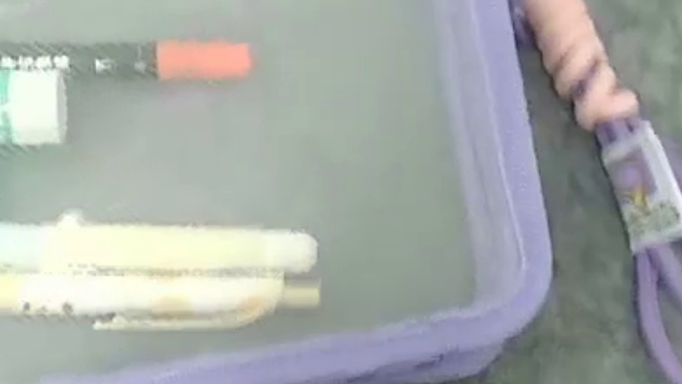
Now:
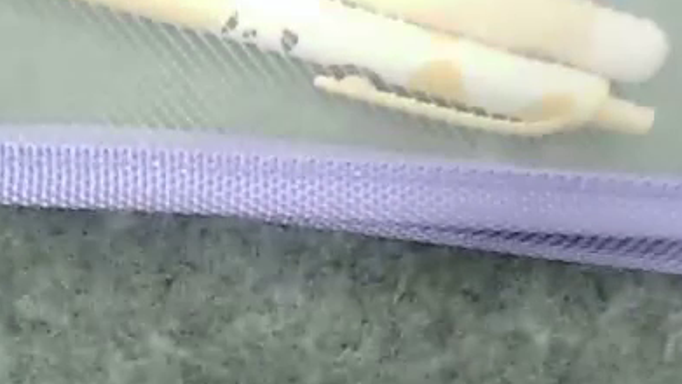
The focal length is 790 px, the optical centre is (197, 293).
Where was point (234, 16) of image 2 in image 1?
[26, 304]
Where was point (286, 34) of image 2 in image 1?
[65, 305]
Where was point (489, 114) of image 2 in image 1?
[211, 319]
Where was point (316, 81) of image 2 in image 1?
[95, 326]
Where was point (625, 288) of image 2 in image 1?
out of view
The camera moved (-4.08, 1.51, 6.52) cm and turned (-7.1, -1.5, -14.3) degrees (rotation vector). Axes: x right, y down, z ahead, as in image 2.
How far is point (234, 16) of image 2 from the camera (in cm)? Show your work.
Match in image 1: (26, 304)
Lens distortion: small
Without the rotation = (26, 304) rotated by (7.1, 1.5, 14.3) degrees = (61, 167)
Disparity in x = 61 - 234 = -173 px
Pixels from centre = 61 - 197 = -136 px
Depth = (focal length * move right - pixels from centre * move ahead) / disparity = (790 * (-4.08) - (-136) * 6.52) / (-173) = (-3223.2 - (-886.72)) / (-173) = -2336.48 / (-173) = 13.5 cm
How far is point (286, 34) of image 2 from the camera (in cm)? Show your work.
Match in image 1: (65, 305)
Lens distortion: small
Without the rotation = (65, 305) rotated by (7.1, 1.5, 14.3) degrees = (98, 177)
Disparity in x = 98 - 286 = -188 px
Pixels from centre = 98 - 197 = -99 px
Depth = (focal length * move right - pixels from centre * move ahead) / disparity = (790 * (-4.08) - (-99) * 6.52) / (-188) = (-3223.2 - (-645.48)) / (-188) = -2577.72 / (-188) = 13.7 cm
